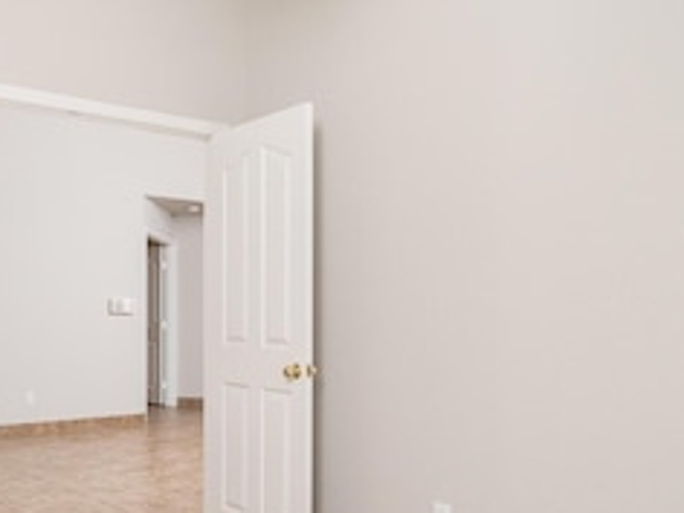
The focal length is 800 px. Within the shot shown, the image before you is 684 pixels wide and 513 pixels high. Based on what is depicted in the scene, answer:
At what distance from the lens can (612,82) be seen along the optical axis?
2762mm

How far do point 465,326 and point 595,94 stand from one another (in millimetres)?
928

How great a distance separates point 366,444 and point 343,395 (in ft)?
0.83

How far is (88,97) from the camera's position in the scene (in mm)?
3564

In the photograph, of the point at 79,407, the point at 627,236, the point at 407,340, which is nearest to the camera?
the point at 627,236

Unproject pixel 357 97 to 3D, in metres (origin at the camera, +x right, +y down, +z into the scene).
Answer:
(0.05, -0.68, 3.64)

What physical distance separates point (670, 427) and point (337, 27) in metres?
2.21

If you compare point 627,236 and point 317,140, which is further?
point 317,140

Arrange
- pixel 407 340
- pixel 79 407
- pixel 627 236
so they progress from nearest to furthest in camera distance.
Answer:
pixel 627 236, pixel 407 340, pixel 79 407

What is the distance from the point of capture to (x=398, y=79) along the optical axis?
3461mm

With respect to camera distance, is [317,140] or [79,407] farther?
[79,407]

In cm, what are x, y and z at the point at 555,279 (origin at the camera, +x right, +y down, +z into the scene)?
(71, 9, 287)

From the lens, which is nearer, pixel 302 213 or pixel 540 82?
pixel 540 82

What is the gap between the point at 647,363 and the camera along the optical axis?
2.62 m

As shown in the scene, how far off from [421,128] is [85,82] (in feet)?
4.94

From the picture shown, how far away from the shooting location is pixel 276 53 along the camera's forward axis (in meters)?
4.05

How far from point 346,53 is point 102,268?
17.7 ft

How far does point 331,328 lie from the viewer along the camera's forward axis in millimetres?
3679

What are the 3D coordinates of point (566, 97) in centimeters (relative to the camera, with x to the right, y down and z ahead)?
(73, -52, 288)

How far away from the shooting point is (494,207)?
3078mm

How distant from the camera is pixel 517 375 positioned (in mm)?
2957

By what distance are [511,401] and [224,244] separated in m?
1.64

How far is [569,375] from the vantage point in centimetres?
280
